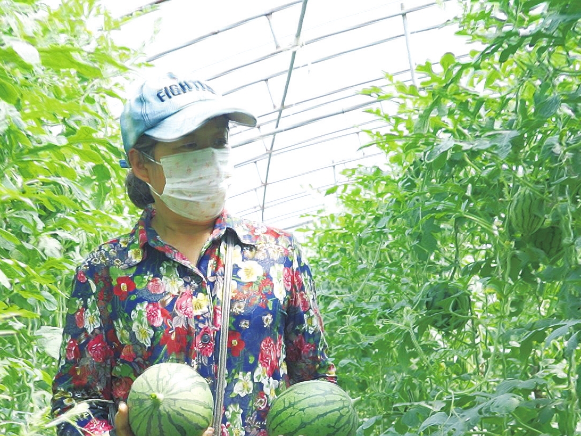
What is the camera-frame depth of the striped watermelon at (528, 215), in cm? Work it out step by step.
Edges: (526, 188), (526, 237)
Real size across the line of sight ≈ 14.8 cm
Size in pixels = 237 - 188 = 49 px
Focal length ≈ 770 px
Distance = focal length · real size / size in pixels = 770 · 14.8 / 49 = 232.6 cm
